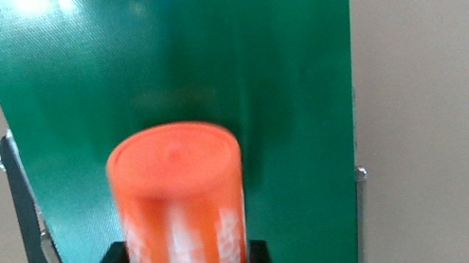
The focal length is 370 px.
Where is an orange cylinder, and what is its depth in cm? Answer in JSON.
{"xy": [175, 173], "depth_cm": 12.4}
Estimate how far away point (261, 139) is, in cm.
16.5
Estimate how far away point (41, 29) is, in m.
0.14
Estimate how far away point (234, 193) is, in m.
0.13
